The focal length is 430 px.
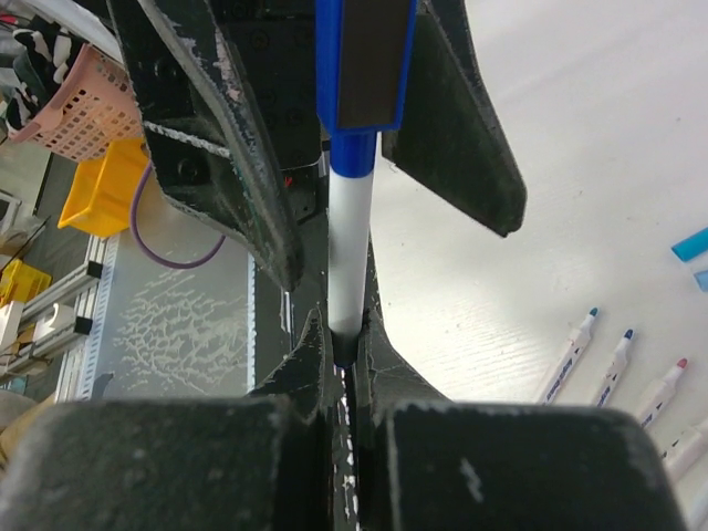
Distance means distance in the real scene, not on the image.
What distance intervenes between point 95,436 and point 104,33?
1.513 ft

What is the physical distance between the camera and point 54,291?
806mm

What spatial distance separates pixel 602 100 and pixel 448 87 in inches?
12.03

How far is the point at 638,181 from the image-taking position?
0.315m

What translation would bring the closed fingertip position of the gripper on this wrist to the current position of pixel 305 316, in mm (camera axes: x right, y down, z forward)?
(-48, 35, 302)

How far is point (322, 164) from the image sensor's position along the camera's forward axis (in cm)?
52.6

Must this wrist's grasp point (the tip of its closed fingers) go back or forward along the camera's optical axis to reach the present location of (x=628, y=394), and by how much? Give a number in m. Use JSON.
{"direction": "forward", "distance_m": 0.124}

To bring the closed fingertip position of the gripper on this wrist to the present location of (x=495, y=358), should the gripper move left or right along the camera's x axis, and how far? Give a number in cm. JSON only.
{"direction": "right", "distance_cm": 11.0}

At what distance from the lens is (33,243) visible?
3.758m

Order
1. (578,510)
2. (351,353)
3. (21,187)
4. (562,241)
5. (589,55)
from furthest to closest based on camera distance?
(21,187)
(589,55)
(562,241)
(351,353)
(578,510)

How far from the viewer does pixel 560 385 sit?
29.5 centimetres

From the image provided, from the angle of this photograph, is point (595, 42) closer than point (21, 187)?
Yes

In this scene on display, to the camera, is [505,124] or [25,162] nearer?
[505,124]

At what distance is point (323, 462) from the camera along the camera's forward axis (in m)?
0.055

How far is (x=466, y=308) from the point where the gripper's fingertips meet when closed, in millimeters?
229

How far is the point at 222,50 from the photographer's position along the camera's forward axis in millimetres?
99

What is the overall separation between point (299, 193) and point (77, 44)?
1.846 ft

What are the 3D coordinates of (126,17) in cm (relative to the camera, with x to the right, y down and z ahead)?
(-6.2, -6.8, 11.6)

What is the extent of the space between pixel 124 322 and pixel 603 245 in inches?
25.55

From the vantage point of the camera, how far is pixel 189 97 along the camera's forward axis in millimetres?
131

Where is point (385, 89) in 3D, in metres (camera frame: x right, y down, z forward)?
(0.006, -0.033, 0.080)

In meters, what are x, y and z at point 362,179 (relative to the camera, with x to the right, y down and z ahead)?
(0.002, -0.019, 0.093)

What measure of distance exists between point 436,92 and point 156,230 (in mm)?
685

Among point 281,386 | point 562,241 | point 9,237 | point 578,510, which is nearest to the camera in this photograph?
point 578,510

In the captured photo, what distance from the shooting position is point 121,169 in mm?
749

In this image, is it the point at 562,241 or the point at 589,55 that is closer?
the point at 562,241

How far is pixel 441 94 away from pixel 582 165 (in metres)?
0.273
